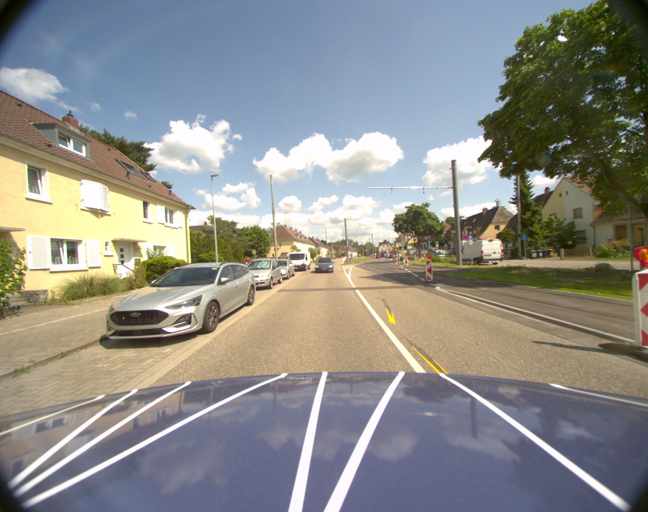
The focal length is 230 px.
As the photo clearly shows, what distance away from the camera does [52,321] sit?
21.7 feet

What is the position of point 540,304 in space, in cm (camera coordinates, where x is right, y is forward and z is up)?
(665, 703, -143)

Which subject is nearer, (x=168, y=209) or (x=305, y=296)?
(x=305, y=296)

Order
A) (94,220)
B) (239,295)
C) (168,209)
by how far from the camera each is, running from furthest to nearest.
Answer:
(168,209), (94,220), (239,295)

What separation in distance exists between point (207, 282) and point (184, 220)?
47.6ft

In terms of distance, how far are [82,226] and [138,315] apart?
36.9ft

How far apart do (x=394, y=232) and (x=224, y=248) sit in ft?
106

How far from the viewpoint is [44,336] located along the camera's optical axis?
523 cm

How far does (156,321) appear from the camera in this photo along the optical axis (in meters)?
3.91

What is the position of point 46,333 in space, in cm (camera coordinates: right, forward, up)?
(-665, 542, -179)

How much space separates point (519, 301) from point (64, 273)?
59.5 feet

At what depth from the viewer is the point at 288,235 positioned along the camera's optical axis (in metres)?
59.9

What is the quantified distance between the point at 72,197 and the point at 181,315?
11.7 meters

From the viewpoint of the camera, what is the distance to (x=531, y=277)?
1273 cm

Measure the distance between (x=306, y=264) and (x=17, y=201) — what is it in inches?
755

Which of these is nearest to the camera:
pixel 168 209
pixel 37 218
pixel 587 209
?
pixel 37 218

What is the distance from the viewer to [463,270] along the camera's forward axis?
1891 cm

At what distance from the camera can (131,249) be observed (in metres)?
13.6

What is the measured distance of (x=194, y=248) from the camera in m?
22.4

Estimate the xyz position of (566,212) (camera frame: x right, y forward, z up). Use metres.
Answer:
(29.21, 27.59, 5.60)

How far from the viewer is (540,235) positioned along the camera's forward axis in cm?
2631

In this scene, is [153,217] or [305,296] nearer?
[305,296]

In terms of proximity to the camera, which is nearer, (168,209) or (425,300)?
(425,300)
